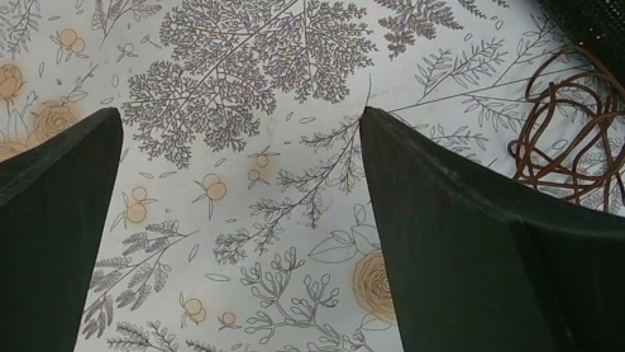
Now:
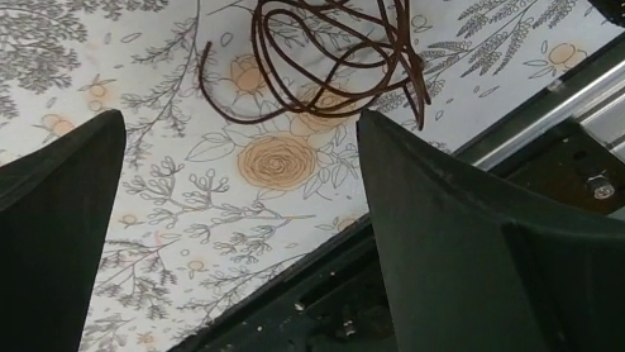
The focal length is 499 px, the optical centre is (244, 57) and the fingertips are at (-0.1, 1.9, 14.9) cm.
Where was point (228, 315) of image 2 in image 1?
out of view
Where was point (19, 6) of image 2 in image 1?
[237, 75]
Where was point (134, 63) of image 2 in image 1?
[300, 143]
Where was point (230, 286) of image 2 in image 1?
out of view
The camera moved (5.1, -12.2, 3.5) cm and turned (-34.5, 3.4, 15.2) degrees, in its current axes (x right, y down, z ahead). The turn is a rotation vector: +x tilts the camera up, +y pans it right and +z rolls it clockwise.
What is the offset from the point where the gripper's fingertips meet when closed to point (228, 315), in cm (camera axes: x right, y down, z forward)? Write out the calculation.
In image 1: out of view, so can't triangulate
Depth ~ 32.7 cm
Right of the camera ~ -1.1 cm
Down from the camera ~ 17.1 cm
Offset = (right, down, depth) - fingertips = (-1.1, 17.1, 32.7) - (-0.1, 1.9, 14.9) = (-1.0, 15.2, 17.8) cm
Is that point where the fingertips would close? no
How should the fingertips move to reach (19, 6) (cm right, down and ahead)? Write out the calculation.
In image 1: (237, 75)
Lens distortion: small
With the camera's turn undone = (237, 75) rotated by (34.5, -3.4, -15.2) degrees = (163, -250)
Disparity in y = -250 - 6 = -256 px
Pixels from centre = -250 - 57 = -307 px
Depth = (focal length * move down - pixels from centre * move ahead) / disparity = (499 * (-12.2) - (-307) * 3.5) / (-256) = (-6087.8 - (-1074.5)) / (-256) = -5013.3 / (-256) = 19.6 cm
Right of the camera = (x - centre x) * depth / focal length = (19 - 244) * 19.6 / 499 = -8.8 cm
Down from the camera = (y - centre y) * depth / focal length = (6 - 57) * 19.6 / 499 = -2.0 cm
Offset = (right, down, depth) - fingertips = (-8.8, -2.0, 19.6) - (-0.1, 1.9, 14.9) = (-8.7, -3.9, 4.7) cm
Is that point where the fingertips would close? no
